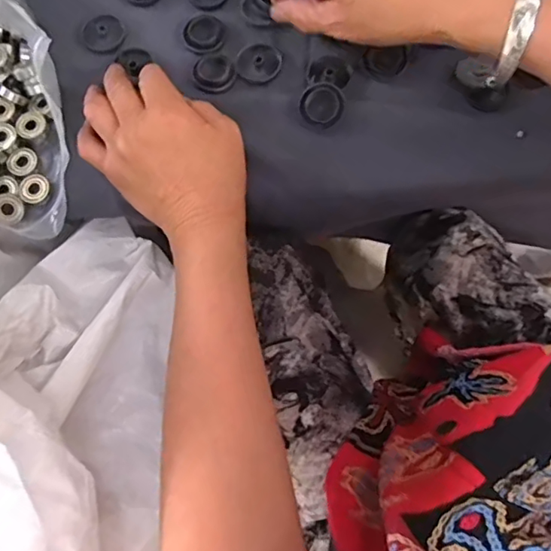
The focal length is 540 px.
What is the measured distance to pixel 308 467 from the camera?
40.5 cm

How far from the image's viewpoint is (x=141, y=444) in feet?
1.21

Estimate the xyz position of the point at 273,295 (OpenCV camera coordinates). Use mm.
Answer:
(-2, 15, 392)

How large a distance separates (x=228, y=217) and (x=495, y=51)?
0.19 meters

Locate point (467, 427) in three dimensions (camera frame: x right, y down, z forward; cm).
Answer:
(12.6, 9.9, 36.0)

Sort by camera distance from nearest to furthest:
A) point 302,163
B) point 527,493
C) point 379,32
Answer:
point 527,493 → point 379,32 → point 302,163

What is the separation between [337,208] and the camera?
391 mm

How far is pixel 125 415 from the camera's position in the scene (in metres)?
0.37

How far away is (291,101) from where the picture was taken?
393 mm

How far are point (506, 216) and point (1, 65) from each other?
44.6 centimetres

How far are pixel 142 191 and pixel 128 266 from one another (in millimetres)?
70

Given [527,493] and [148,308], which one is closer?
[527,493]

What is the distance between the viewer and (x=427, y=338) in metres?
0.49

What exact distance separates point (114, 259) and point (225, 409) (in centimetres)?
16.9

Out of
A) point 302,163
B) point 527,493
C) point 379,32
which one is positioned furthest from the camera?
point 302,163

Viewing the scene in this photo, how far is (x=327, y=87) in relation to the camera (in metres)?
0.39

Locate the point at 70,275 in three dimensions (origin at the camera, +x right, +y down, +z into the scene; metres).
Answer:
(-0.146, 0.000, 0.377)

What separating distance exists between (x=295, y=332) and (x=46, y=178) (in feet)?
0.70

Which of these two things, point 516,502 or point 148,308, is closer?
point 516,502

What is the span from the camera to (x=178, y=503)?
25.7 centimetres

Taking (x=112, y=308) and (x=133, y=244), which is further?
(x=133, y=244)

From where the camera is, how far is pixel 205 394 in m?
0.28

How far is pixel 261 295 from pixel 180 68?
183 millimetres
